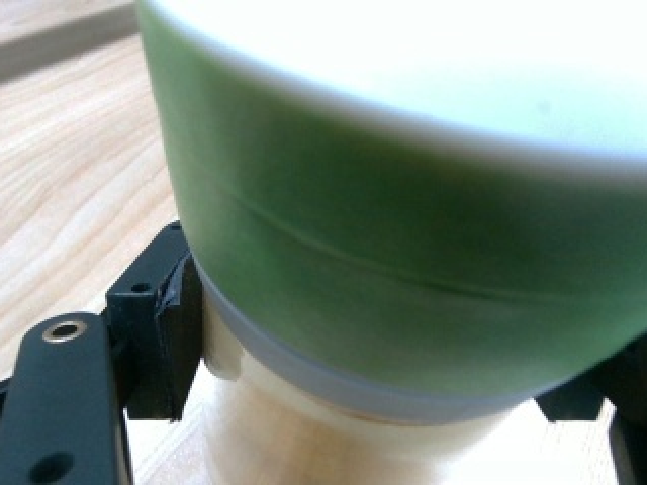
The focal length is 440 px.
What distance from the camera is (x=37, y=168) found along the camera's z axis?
20.3 centimetres

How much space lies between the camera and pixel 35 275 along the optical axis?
167 millimetres

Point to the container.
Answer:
(427, 221)

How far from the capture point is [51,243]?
17.8cm

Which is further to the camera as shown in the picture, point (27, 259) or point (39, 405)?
point (27, 259)

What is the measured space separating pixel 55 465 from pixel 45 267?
0.465 ft

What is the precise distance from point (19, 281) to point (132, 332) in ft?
0.397

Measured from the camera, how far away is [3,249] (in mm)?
172

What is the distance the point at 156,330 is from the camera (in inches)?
2.96

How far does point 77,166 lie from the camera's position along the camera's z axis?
207mm

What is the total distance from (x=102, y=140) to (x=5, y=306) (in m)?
0.101

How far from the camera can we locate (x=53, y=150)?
8.34 inches

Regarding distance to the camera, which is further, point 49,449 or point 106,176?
point 106,176

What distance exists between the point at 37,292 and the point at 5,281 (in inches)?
0.56

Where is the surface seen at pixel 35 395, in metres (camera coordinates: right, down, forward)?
(-0.040, 0.021, 0.059)

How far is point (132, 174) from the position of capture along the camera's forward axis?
0.208 metres

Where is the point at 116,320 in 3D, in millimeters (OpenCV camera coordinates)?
(-36, 14, 75)
